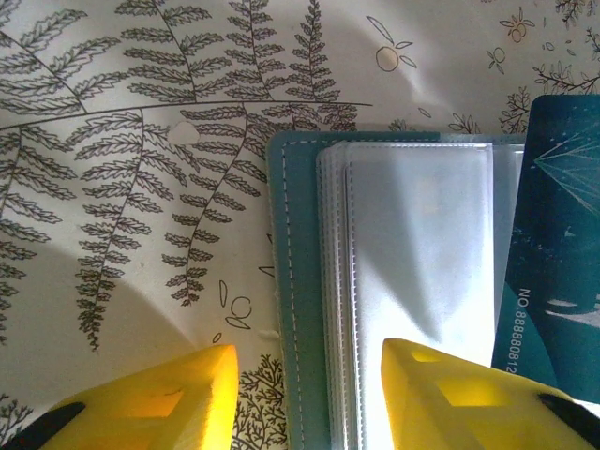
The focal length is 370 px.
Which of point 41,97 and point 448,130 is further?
point 448,130

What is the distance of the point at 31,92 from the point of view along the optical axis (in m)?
0.077

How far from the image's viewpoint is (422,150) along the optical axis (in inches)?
4.13

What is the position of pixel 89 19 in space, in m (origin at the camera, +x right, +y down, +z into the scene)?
(-0.048, -0.046, 0.081)

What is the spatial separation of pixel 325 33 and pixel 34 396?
0.383ft

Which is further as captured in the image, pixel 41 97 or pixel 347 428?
pixel 347 428

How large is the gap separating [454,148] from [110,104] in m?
0.094

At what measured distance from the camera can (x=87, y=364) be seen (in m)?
0.083

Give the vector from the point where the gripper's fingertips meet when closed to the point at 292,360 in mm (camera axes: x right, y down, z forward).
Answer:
(-5, 3, 7)

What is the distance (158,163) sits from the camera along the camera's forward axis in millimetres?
88

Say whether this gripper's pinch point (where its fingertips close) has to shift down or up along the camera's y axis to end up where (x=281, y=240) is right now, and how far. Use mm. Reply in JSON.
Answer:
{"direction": "up", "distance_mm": 30}

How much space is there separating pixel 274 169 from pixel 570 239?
8.3 centimetres

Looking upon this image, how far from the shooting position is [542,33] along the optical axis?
0.473 ft

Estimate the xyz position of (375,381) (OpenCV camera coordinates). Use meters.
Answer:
(0.020, 0.044, 0.103)

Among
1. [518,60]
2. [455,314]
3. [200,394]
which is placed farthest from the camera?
[518,60]

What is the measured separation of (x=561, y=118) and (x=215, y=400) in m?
0.110

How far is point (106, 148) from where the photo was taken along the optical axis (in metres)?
0.083

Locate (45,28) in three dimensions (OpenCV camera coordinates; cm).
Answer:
(-5.5, -4.2, 7.8)

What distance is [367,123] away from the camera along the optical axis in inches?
4.41

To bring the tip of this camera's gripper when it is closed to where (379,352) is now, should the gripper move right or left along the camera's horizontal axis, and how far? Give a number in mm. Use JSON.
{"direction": "right", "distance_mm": 20}

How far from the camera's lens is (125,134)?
0.085 meters

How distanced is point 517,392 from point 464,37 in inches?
4.57

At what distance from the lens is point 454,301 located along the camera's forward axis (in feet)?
0.376

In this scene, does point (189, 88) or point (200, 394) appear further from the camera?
point (189, 88)

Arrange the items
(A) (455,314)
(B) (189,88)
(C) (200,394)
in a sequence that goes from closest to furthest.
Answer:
(C) (200,394), (B) (189,88), (A) (455,314)

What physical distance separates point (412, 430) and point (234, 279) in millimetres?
54

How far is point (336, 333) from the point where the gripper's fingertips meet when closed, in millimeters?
10
